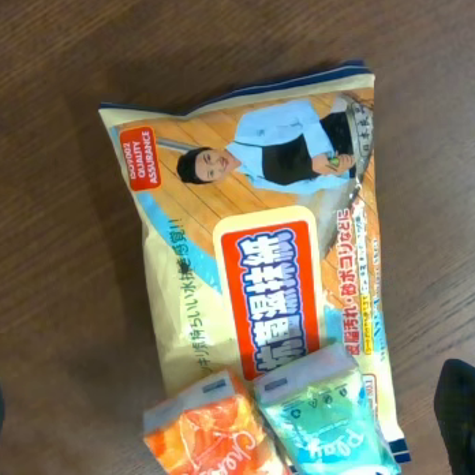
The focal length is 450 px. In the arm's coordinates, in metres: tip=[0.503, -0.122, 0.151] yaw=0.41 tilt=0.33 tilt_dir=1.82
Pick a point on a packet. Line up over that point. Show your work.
Packet: at (310, 393)
Going straight down, the gripper lands at: (207, 266)
Offset right in the picture: about 0.048 m
Offset up in the picture: about -0.059 m
Picture right, in the arm's axes = (cos(yaw), sin(yaw)) = (cos(0.41), sin(0.41)) = (0.917, 0.399)
Picture up, in the arm's axes = (-sin(yaw), cos(yaw)) = (-0.399, 0.917)
Move = offset right * picture right + offset up * picture up = 0.048 * (0.917, 0.399) + (-0.059) * (-0.399, 0.917) = (0.068, -0.035) m
New position = tip + move = (0.503, -0.122) + (0.068, -0.035) = (0.571, -0.157) m
Distance to move = sqrt(0.068^2 + (-0.035)^2) = 0.076 m
Lined up before moving (within 0.02 m)? 0.076 >= 0.02, so no
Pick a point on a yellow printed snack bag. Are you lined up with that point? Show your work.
Yellow printed snack bag: at (250, 169)
Going straight down, the gripper lands at: (207, 266)
Offset right in the picture: about 0.019 m
Offset up in the picture: about 0.046 m
Picture right, in the arm's axes = (cos(yaw), sin(yaw)) = (cos(0.41), sin(0.41)) = (0.917, 0.399)
Picture up, in the arm's axes = (-sin(yaw), cos(yaw)) = (-0.399, 0.917)
Move = offset right * picture right + offset up * picture up = 0.019 * (0.917, 0.399) + 0.046 * (-0.399, 0.917) = (-0.001, 0.050) m
New position = tip + move = (0.503, -0.122) + (-0.001, 0.050) = (0.502, -0.072) m
Distance to move = sqrt((-0.001)^2 + 0.050^2) = 0.050 m
Lined up (within 0.02 m)? 0.050 >= 0.02, so no
